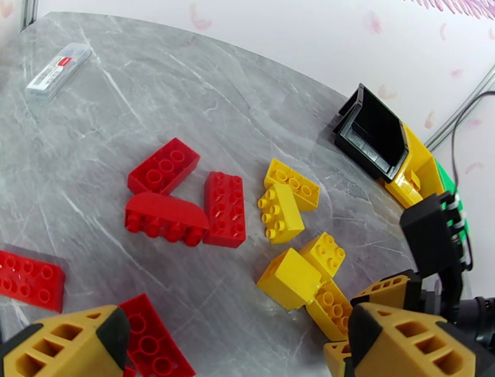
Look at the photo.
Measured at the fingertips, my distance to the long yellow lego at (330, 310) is 15.0 centimeters.
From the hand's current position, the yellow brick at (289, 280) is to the right.
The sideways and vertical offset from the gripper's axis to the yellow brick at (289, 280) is 3.6 centimeters right and 6.3 centimeters down.
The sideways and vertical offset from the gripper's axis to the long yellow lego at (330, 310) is 7.9 centimeters right and 10.2 centimeters down.
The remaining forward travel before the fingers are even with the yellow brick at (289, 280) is 8.2 centimeters.
